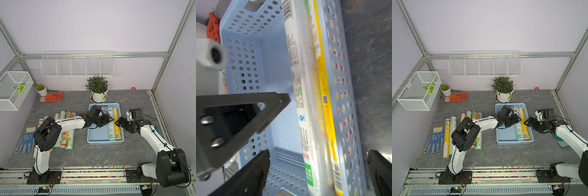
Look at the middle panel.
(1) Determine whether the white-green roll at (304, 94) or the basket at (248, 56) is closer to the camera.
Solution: The white-green roll
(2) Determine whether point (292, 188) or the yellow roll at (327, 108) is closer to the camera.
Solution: The yellow roll at (327, 108)
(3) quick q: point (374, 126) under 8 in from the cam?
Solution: Yes
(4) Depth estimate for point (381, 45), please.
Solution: ~116 mm
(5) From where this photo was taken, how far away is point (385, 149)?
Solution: ~125 mm
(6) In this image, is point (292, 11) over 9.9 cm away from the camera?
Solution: Yes
